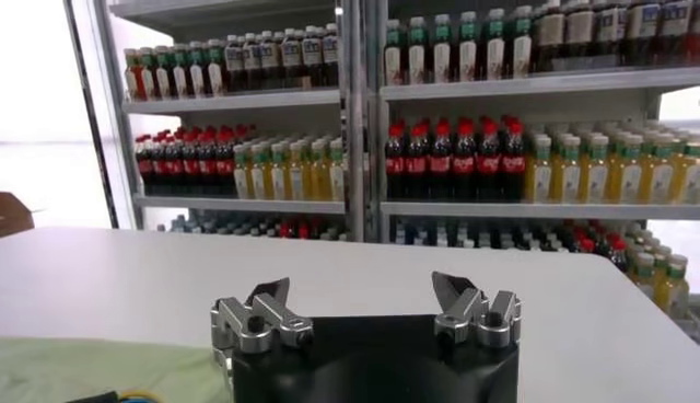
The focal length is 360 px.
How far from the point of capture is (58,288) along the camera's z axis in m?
0.525

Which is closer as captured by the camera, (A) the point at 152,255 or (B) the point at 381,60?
(A) the point at 152,255

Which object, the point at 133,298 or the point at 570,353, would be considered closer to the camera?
the point at 570,353

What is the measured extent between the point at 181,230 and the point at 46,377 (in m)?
1.147

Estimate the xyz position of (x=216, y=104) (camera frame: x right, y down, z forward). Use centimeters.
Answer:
(-47.1, -33.5, 121.8)

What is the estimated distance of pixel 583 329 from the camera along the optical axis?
38.6cm

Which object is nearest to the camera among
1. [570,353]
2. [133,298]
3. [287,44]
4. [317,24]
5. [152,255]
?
[570,353]

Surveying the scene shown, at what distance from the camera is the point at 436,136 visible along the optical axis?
3.607 feet

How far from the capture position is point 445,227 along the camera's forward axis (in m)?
1.285

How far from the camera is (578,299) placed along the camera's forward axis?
440mm

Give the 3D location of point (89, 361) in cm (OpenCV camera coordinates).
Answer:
(-26.9, 16.1, 36.0)

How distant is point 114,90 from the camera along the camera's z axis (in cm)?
200.5

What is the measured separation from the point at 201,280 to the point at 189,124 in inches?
51.52

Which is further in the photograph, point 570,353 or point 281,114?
point 281,114

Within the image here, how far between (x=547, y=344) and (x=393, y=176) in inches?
31.47

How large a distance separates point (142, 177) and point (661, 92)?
73.61 inches

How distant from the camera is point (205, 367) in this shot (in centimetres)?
34.7

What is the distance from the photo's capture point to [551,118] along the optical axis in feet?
4.176

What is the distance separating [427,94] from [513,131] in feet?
0.891

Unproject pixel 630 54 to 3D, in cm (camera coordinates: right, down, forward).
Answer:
(73.3, -39.4, 94.0)

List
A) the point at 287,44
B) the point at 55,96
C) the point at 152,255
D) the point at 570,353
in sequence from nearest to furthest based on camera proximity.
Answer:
1. the point at 570,353
2. the point at 152,255
3. the point at 287,44
4. the point at 55,96

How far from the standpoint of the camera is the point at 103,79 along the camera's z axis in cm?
201.6

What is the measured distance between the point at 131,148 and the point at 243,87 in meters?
1.278
